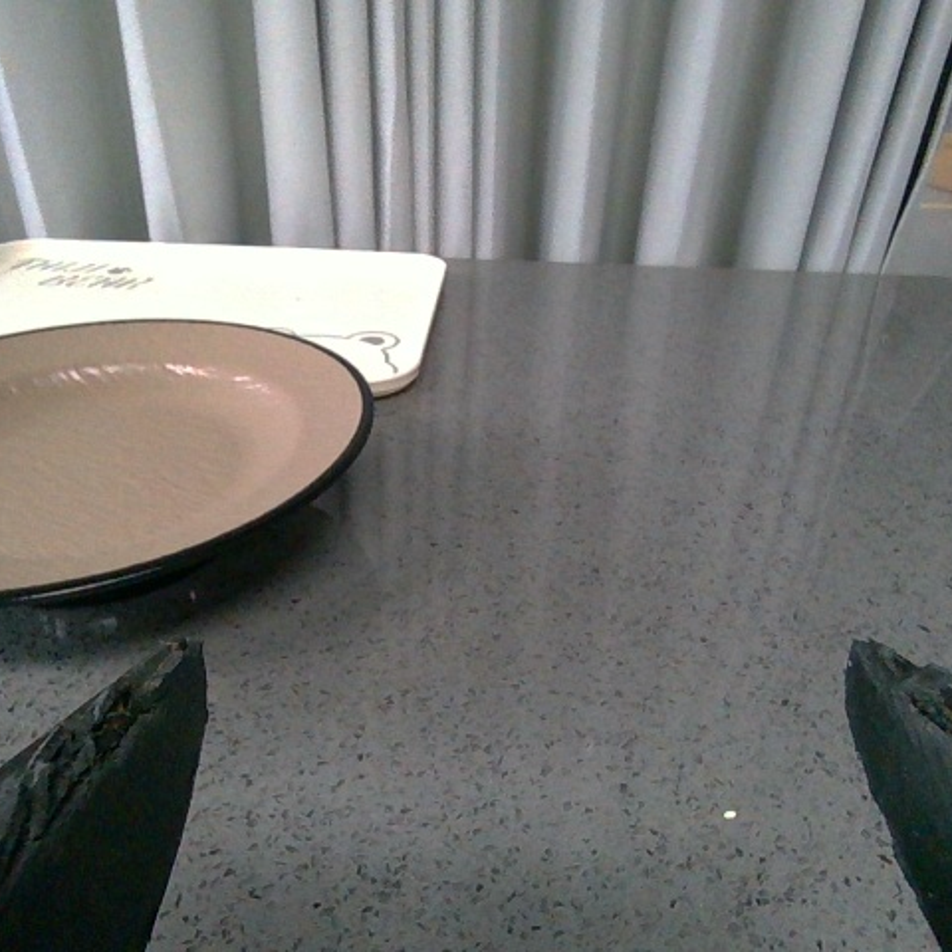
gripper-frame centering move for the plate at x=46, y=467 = 18 centimeters left / 9 centimeters down.
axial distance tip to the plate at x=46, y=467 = 21 centimeters.
